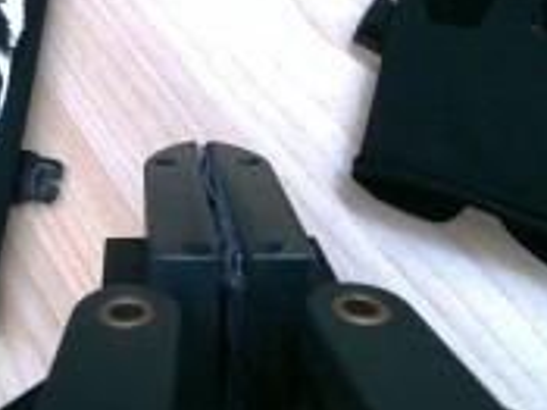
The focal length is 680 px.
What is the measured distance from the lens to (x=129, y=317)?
0.235 feet

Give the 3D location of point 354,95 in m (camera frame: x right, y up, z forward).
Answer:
(0.020, 0.029, 0.185)

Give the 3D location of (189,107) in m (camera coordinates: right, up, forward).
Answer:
(-0.023, 0.026, 0.177)

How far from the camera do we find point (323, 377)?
0.07 m

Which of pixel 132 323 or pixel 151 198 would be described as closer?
pixel 132 323

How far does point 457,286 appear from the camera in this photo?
6.98 inches

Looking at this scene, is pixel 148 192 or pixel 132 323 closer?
pixel 132 323

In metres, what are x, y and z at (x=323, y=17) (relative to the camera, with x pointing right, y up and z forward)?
(0.013, 0.052, 0.189)

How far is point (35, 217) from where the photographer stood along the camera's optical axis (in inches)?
6.46

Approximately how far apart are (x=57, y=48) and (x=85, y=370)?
135mm

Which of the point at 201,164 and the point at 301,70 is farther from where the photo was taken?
the point at 301,70

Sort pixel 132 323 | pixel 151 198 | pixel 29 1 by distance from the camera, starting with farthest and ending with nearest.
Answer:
1. pixel 29 1
2. pixel 151 198
3. pixel 132 323

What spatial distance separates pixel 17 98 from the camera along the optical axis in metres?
0.16

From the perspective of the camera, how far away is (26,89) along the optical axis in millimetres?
165

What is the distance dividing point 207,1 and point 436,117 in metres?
0.07

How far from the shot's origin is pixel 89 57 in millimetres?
176

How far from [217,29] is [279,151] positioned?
0.04 m

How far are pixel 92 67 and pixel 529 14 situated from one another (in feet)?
0.38

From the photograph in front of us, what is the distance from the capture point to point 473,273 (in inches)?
7.03

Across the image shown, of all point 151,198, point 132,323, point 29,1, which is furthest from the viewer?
point 29,1

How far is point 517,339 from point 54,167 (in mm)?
119

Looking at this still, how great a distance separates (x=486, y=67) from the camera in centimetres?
18.0
